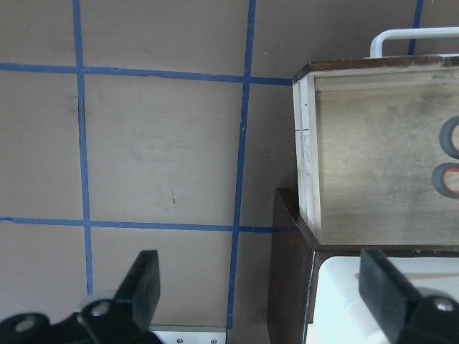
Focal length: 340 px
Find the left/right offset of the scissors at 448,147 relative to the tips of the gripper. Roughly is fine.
Right 246 mm
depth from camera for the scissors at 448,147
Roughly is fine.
Roughly 413 mm
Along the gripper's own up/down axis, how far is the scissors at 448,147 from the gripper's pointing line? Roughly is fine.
Up 15 mm
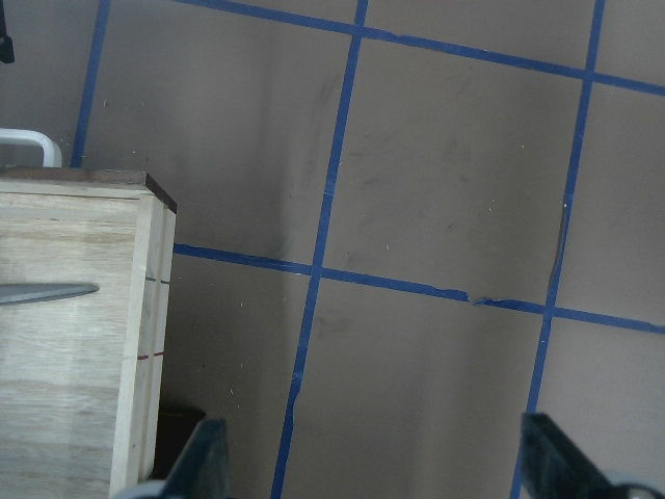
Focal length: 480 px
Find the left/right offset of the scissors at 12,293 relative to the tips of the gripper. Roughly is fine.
Left 248 mm
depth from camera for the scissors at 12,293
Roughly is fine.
Roughly 351 mm
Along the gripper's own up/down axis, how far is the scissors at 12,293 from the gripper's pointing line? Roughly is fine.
Up 7 mm
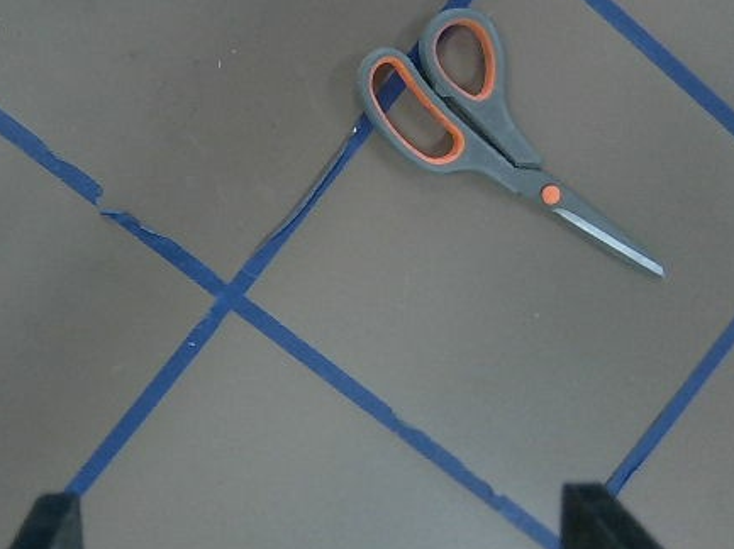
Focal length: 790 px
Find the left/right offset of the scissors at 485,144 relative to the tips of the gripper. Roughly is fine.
Right 104 mm
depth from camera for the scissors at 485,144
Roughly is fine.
Roughly 407 mm
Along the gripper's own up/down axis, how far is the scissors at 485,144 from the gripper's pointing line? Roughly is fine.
Up 70 mm
